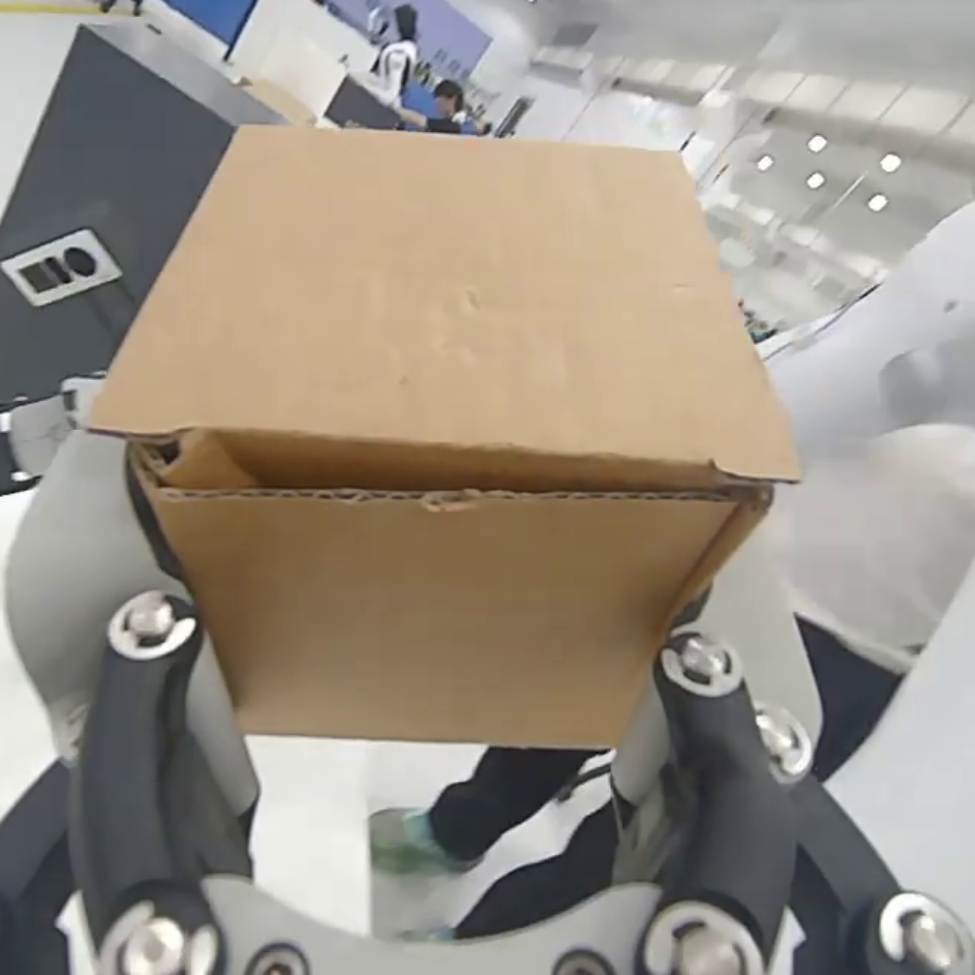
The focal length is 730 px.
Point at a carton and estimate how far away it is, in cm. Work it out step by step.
Position in the image: (441, 398)
Endpoints: (90, 427), (791, 449)
Size in pixels = √((791 - 90)² + (449 - 427)²) = 701 px
Real size ≈ 8.4 cm
Depth = focal length · real size / size in pixels = 730 · 8.4 / 701 = 8.7 cm
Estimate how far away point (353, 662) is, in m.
0.118
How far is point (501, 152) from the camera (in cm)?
13.0
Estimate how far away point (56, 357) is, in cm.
117.1
